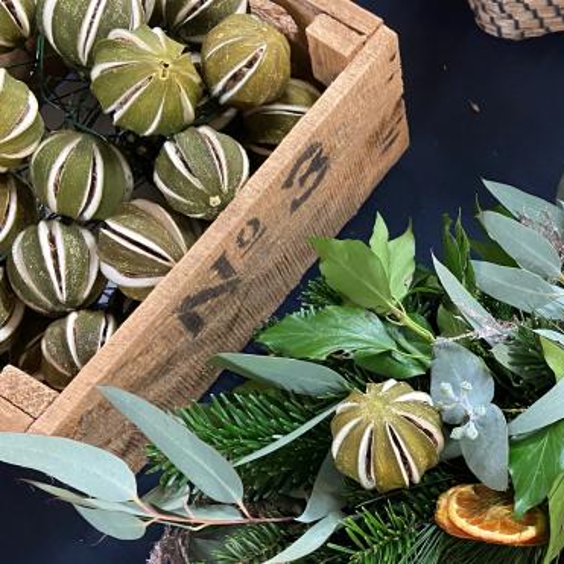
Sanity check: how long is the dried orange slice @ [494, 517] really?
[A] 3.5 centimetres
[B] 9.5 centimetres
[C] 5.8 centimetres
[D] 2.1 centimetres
[C]
